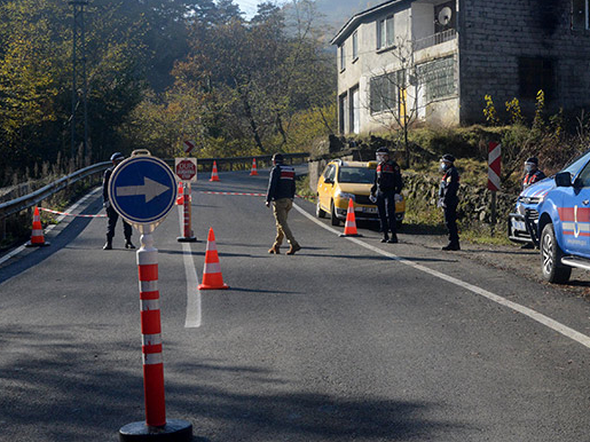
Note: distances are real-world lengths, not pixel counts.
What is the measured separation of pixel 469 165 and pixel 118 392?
76.7 ft

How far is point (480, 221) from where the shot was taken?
1873 cm

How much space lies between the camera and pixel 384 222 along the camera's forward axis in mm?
17168

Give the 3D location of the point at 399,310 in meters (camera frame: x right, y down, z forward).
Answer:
(1.14, 0.98, 8.99)

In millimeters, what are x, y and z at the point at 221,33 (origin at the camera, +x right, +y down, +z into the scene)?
(-6508, -16658, 73775)

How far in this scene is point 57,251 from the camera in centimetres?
1603

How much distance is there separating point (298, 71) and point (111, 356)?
6552 centimetres

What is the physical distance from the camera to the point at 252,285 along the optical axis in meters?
11.2

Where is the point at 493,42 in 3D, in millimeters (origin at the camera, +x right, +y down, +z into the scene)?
(8431, -7582, 34788)

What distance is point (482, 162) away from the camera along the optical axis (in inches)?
1143

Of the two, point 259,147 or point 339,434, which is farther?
point 259,147

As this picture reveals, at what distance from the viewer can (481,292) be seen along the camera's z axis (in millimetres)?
10101

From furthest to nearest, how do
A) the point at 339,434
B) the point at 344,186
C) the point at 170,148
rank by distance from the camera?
1. the point at 170,148
2. the point at 344,186
3. the point at 339,434

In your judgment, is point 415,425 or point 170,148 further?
point 170,148

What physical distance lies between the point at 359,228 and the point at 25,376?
15194 millimetres

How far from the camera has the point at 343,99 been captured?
5044 centimetres

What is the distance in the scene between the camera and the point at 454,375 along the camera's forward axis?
6.19 m

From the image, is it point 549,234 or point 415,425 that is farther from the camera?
point 549,234

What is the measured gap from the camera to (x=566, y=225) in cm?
1070

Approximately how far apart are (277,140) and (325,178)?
4788 centimetres

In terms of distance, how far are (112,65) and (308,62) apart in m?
20.8

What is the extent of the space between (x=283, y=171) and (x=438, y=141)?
57.6 feet

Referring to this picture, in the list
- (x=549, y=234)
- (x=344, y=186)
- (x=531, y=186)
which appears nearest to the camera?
(x=549, y=234)
